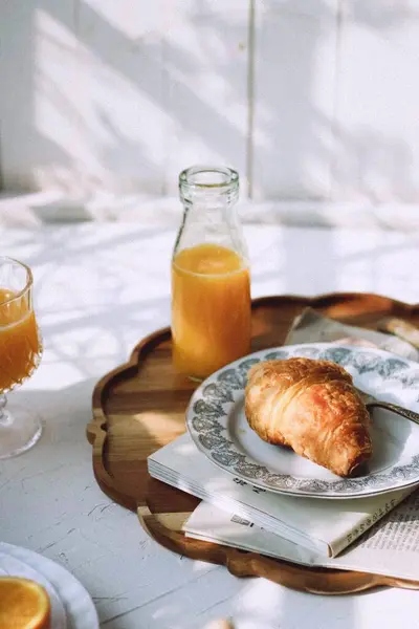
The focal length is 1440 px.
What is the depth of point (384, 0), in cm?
152.2
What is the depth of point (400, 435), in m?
1.13
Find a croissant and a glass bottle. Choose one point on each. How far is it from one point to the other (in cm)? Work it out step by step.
Croissant: pixel (310, 412), depth ≈ 109.8 cm
Glass bottle: pixel (210, 275), depth ≈ 122.2 cm
Difference in the image plane ≈ 13.3 cm
Depth difference = 122.2 − 109.8 = 12.4 cm
Total distance = √(difference in the image plane² + depth difference²) = √(13.3² + 12.4²) = 18.2 cm
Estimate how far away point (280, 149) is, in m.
1.61
